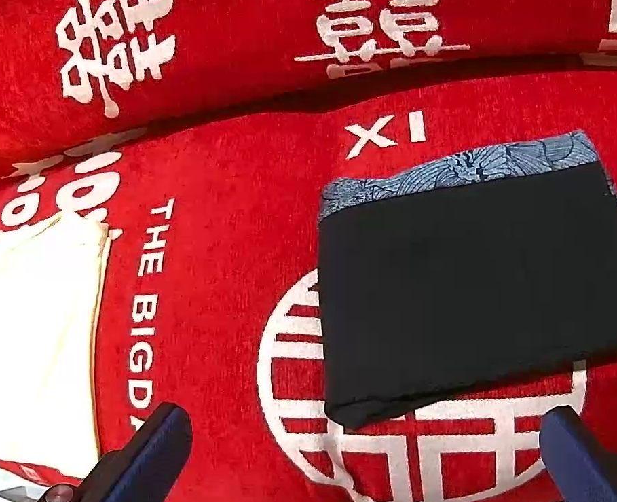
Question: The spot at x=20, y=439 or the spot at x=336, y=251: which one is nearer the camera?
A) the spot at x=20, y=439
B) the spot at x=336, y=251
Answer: B

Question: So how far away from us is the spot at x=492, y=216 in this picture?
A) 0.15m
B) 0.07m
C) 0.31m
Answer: C

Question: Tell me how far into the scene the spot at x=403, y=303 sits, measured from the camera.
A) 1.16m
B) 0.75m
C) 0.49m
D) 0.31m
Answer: D

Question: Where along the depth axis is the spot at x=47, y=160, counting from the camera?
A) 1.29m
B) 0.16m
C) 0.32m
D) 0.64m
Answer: D

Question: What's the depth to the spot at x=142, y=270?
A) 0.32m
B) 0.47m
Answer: B

